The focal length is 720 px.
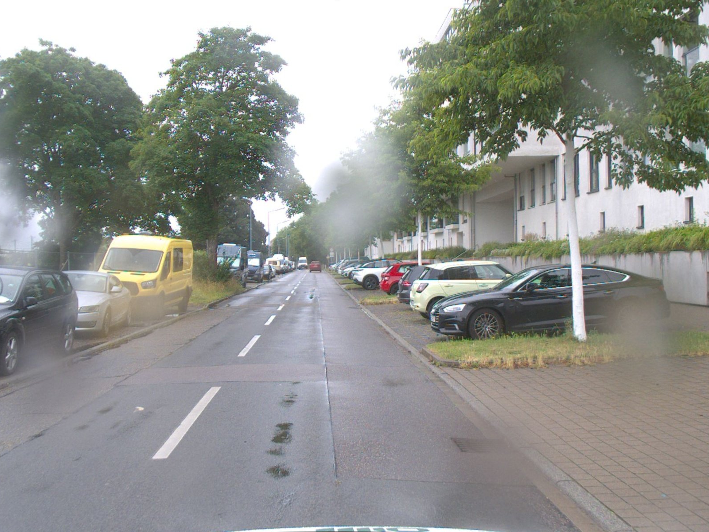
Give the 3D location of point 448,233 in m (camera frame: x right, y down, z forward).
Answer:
(8.84, -2.87, 67.68)

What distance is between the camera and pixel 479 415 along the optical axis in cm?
761

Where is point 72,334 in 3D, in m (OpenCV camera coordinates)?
(-5.27, 1.23, 13.23)

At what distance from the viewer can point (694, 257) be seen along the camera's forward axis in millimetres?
19566

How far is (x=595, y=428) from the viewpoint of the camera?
6866mm

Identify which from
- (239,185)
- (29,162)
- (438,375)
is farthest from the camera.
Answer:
(29,162)

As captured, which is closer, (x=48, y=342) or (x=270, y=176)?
(x=48, y=342)

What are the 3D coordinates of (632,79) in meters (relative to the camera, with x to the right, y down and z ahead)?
(4.44, -2.86, 11.58)

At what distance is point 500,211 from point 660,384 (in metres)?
50.4

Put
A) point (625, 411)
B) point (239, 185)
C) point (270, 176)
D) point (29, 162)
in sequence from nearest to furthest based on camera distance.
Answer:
point (625, 411) < point (239, 185) < point (270, 176) < point (29, 162)

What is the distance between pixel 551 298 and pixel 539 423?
7004 mm

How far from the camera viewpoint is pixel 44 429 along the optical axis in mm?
7043

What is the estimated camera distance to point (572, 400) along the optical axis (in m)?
8.13

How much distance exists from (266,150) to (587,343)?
26184 millimetres

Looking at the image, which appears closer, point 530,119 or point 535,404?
point 535,404

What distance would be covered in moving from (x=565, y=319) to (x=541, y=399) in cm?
418

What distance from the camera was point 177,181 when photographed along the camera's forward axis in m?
36.7

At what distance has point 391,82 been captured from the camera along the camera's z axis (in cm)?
1053

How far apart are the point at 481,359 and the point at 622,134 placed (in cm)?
371

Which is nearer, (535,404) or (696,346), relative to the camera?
(535,404)

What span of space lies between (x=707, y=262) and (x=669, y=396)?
1238 cm

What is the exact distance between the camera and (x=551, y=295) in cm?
1388

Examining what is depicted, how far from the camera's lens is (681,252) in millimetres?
20293
